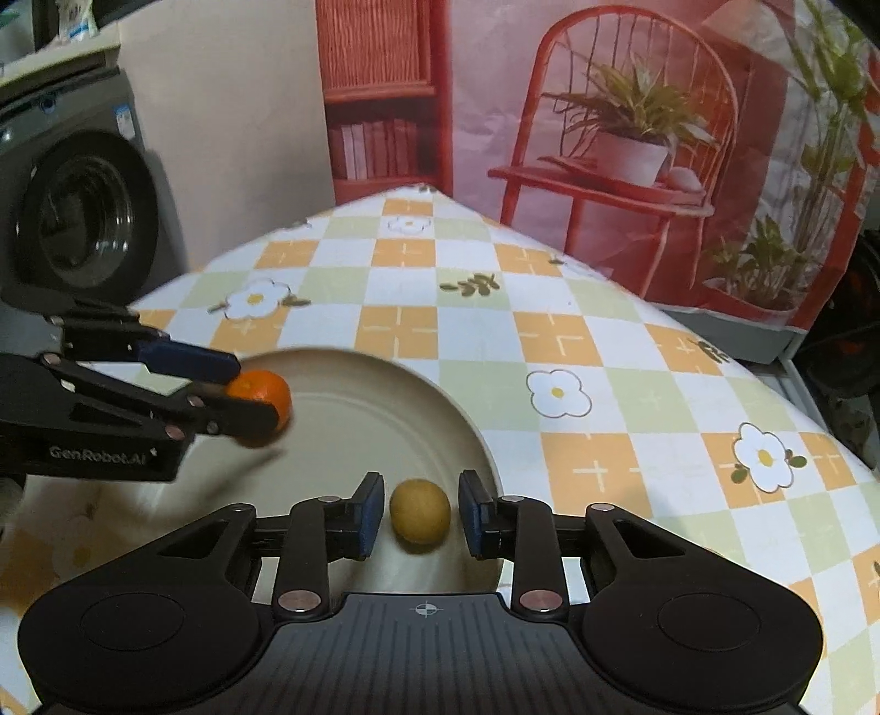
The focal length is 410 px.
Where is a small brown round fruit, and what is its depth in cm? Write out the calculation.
Location: (419, 507)
Edge pixels: (419, 478), (419, 545)
Size in the image = 545 − 478 = 67 px
Actual size ≈ 2.8 cm
Depth = focal length × actual size / size in the image = 410 × 2.8 / 67 = 17.1 cm
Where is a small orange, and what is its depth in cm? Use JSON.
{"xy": [261, 385], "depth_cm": 19.8}
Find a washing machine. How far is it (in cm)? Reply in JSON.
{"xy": [87, 237], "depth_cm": 79.2}
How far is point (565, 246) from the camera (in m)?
0.716
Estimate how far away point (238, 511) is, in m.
0.085
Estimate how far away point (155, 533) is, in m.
0.167
